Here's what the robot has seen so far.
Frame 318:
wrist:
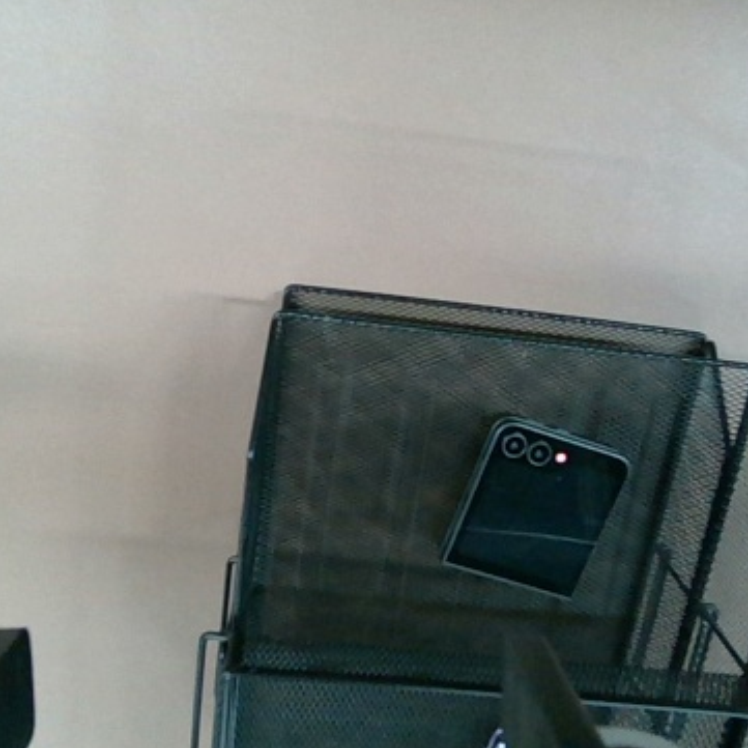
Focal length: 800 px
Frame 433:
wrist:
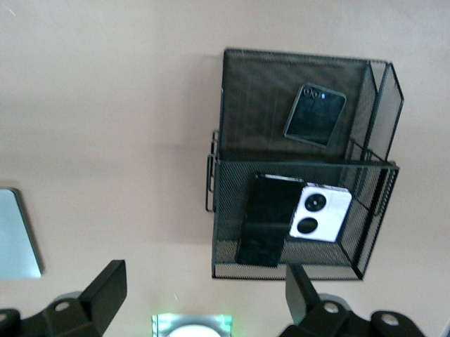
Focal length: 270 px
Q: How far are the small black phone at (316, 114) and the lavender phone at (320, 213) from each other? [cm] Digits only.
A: 15.1
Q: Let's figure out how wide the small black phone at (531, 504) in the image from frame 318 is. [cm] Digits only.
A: 7.4
